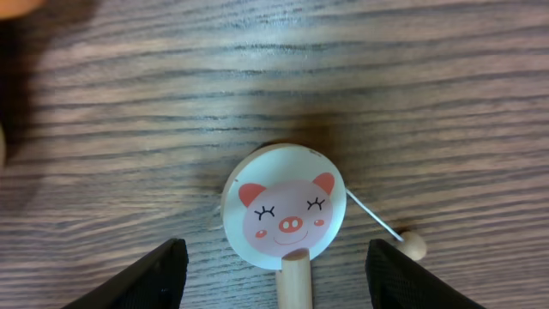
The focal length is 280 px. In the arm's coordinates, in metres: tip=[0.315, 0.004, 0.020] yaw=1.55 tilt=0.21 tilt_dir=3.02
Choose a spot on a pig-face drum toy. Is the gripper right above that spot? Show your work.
Pig-face drum toy: pixel (307, 211)
Spot straight below the gripper: (271, 238)
Offset right in the picture ≈ 0.014 m
Offset up in the picture ≈ 0.011 m
Picture right, in the arm's axes = (cos(yaw), sin(yaw)) = (cos(1.55), sin(1.55)) = (0.021, 1.000)
Picture up, in the arm's axes = (-sin(yaw), cos(yaw)) = (-1.000, 0.021)
Move = offset right × picture right + offset up × picture up = 0.014 × (0.021, 1.000) + 0.011 × (-1.000, 0.021) = (-0.011, 0.014) m
Goal = tip + move = (0.315, 0.004) + (-0.011, 0.014) = (0.304, 0.018) m
Distance to move = √((-0.011)² + 0.014²) = 0.018 m
Lined up (within 0.02 m)? 0.018 < 0.02, so yes
